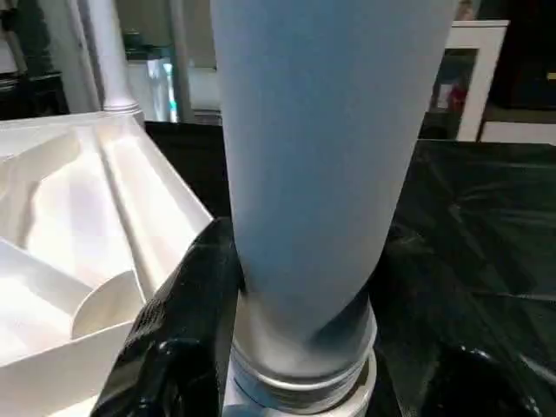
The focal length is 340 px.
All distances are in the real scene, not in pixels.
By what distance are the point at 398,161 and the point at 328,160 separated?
16mm

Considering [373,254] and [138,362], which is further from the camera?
[373,254]

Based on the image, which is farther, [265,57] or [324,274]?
[324,274]

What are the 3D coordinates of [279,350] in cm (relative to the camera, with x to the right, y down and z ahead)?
(0.0, 4.0, 9.8)

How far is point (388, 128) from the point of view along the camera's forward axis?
0.062 metres

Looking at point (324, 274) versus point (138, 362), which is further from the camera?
point (324, 274)

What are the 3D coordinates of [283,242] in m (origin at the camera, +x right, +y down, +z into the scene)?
(0.001, 0.007, 0.076)

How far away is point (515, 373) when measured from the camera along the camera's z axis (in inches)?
2.21

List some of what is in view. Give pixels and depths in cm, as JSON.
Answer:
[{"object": "leg", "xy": [321, 156], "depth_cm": 6.3}]

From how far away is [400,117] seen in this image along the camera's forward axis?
62mm

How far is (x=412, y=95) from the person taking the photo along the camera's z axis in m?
0.061

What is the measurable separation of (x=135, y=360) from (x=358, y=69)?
60 mm

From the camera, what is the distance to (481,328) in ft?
0.208

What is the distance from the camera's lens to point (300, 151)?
6.3 cm

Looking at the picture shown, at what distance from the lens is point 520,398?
5.4cm

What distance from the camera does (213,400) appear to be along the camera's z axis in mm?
68

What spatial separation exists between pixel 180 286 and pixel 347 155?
0.043 meters

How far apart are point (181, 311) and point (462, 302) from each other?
0.056 m
